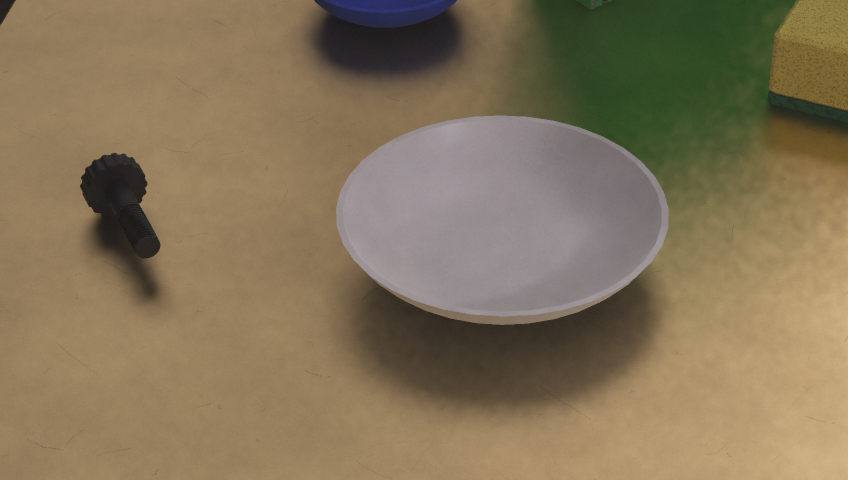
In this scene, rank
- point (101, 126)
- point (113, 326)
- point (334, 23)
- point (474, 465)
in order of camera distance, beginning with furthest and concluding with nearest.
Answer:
point (334, 23) → point (101, 126) → point (113, 326) → point (474, 465)

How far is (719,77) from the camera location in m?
0.99

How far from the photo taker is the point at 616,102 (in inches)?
38.28

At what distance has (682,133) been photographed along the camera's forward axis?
37.43 inches

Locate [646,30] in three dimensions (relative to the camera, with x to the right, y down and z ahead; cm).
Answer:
(11.4, -10.8, 102.4)

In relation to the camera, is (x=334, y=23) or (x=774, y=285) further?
(x=334, y=23)

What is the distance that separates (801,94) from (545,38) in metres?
0.14

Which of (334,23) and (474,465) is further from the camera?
(334,23)

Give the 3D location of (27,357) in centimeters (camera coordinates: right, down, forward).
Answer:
(-16.5, 4.9, 82.9)

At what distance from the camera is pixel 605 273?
85.4 centimetres

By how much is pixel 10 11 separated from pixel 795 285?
17.50 inches

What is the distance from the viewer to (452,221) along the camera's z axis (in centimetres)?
89.2

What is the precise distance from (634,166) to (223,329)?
0.20m

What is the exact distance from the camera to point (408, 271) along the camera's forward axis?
861 mm

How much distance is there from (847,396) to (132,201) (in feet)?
1.05

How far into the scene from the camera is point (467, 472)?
0.77m

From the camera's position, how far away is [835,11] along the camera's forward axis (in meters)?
0.96
